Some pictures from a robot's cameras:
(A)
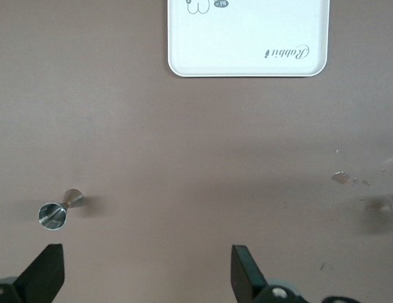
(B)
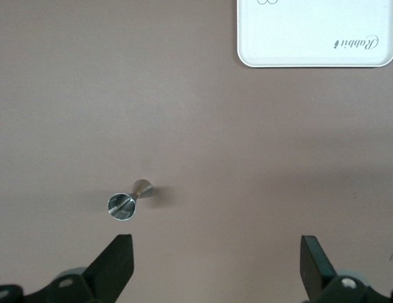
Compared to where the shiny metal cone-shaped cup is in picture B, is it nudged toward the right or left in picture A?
left
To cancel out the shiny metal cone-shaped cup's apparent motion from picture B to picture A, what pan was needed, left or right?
left
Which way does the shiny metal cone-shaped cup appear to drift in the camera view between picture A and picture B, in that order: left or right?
right
